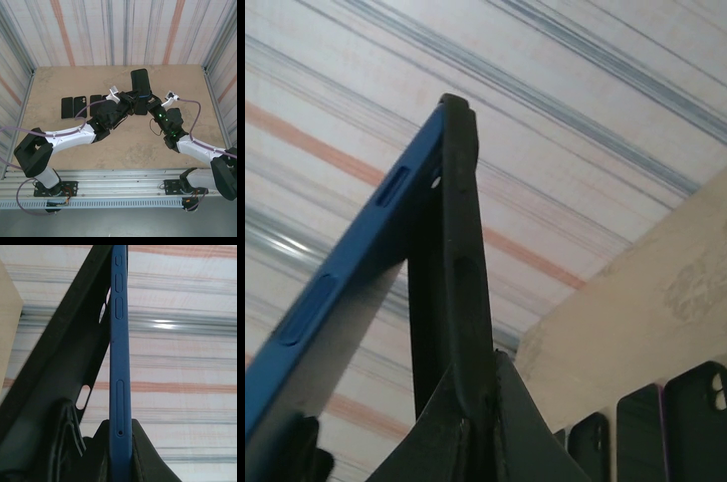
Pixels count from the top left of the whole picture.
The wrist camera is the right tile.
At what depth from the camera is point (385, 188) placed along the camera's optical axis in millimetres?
127

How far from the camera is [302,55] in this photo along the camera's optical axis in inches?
21.43

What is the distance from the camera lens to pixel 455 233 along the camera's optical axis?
95 millimetres

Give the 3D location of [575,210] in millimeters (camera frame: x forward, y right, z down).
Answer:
(609, 138, -47)

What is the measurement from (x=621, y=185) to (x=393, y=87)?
13.61 inches

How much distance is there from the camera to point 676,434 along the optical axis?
1.198 feet

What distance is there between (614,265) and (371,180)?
1.425ft

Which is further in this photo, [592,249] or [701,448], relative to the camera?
[592,249]

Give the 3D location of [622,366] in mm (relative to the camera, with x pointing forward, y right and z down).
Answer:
(499, 170, 158)

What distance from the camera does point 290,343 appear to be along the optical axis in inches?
3.97

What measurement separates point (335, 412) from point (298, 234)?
379mm

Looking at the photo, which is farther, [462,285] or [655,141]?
[655,141]

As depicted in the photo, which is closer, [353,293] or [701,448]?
[353,293]

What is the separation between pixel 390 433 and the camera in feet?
2.445

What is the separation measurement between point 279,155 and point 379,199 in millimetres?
678

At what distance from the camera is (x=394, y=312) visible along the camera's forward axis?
88.1cm

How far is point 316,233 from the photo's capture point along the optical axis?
83.9 centimetres
